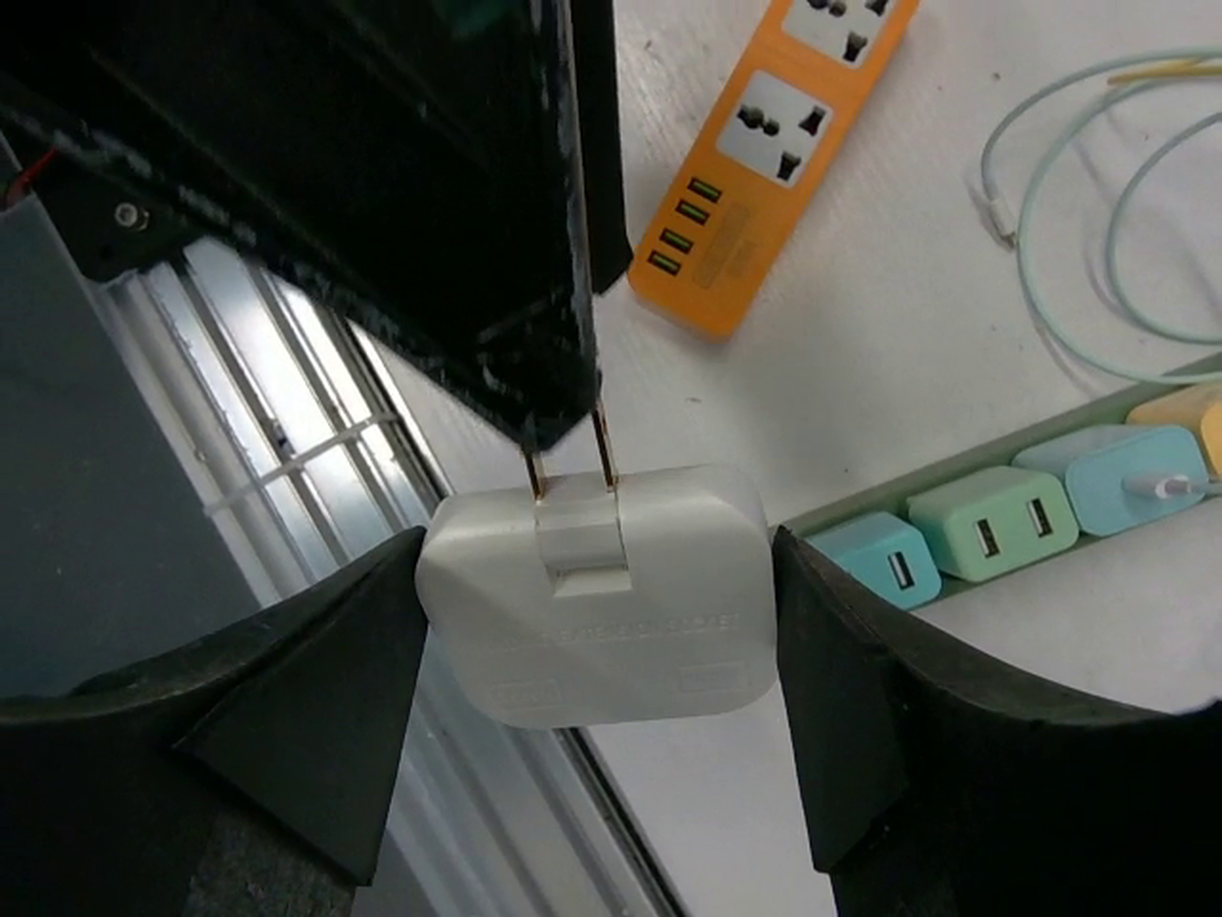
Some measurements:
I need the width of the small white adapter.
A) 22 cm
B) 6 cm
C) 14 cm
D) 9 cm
B

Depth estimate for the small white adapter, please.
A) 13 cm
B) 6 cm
A

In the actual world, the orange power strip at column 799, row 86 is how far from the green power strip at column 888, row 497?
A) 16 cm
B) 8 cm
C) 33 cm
A

